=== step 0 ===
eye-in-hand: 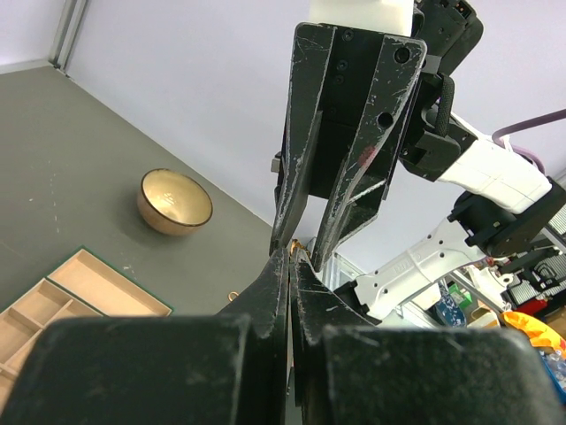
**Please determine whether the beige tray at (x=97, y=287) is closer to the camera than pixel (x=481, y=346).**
no

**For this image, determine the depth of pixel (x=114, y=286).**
47.9 cm

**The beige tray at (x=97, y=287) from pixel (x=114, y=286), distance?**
2.2 cm

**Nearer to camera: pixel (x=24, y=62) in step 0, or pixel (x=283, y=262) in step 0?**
pixel (x=283, y=262) in step 0

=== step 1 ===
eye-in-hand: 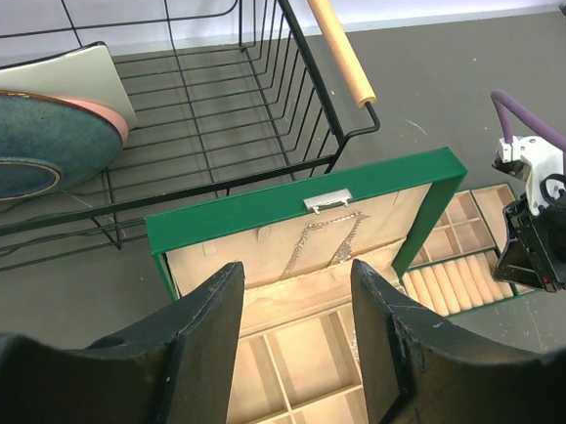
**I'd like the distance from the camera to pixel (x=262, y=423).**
37.7 cm

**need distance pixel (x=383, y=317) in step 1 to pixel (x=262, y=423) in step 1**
34.5 cm

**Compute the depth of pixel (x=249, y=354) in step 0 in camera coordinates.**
4.1 cm

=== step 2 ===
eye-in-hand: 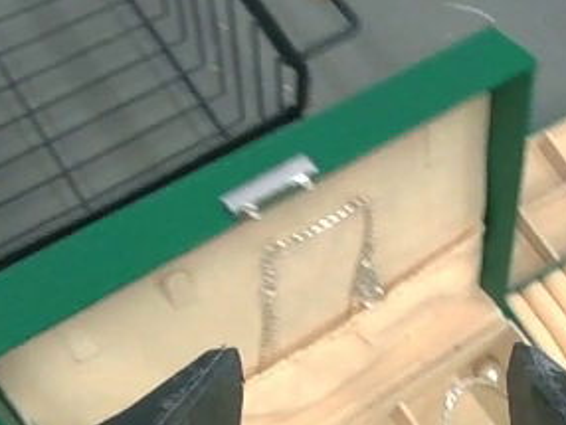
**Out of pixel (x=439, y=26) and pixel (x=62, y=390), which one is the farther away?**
pixel (x=439, y=26)

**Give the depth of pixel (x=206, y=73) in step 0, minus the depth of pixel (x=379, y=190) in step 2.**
42.9 cm

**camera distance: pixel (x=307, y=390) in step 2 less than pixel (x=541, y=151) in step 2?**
yes

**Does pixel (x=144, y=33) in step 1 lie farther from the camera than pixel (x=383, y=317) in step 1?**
yes

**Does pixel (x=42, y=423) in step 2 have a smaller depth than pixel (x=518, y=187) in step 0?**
yes

